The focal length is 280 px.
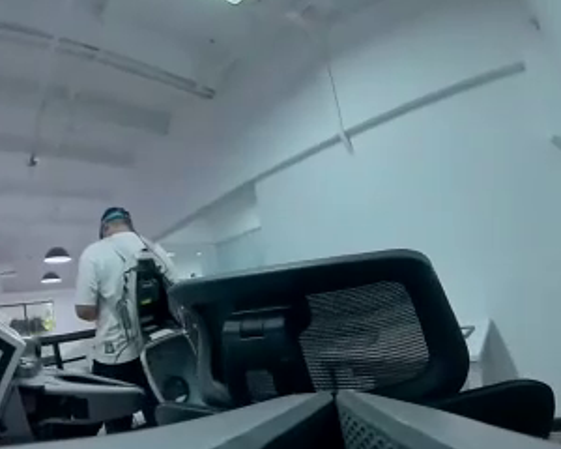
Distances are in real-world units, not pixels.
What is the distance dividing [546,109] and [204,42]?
2855 millimetres

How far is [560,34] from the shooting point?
88.4 centimetres

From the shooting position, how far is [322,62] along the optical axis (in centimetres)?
214.5

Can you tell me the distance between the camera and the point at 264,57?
8.662 ft

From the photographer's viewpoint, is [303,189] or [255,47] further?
[255,47]

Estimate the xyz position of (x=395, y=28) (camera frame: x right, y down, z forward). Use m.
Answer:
(0.751, -1.416, 1.706)

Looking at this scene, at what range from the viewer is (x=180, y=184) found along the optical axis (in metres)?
3.642

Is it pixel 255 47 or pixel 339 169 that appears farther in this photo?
pixel 255 47

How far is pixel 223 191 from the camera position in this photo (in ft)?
9.775

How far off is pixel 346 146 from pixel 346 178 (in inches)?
9.28

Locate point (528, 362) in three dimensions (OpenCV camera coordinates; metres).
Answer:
(1.347, 0.752, 1.073)

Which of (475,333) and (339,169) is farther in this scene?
(339,169)

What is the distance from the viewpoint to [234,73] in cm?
295.5

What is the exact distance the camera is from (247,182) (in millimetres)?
2716

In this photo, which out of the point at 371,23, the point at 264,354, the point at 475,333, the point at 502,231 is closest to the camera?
the point at 264,354

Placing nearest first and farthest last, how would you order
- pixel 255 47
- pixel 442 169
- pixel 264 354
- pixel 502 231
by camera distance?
1. pixel 264 354
2. pixel 502 231
3. pixel 442 169
4. pixel 255 47

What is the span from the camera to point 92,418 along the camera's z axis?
7.96 inches

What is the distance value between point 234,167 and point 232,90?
86.5cm

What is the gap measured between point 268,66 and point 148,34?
3.763 ft

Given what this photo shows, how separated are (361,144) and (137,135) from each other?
3.571 metres

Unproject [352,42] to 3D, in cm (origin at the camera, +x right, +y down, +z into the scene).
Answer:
(50.0, -142.0, 195.6)

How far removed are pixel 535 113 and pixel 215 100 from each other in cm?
303.3

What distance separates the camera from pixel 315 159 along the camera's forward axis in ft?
7.161
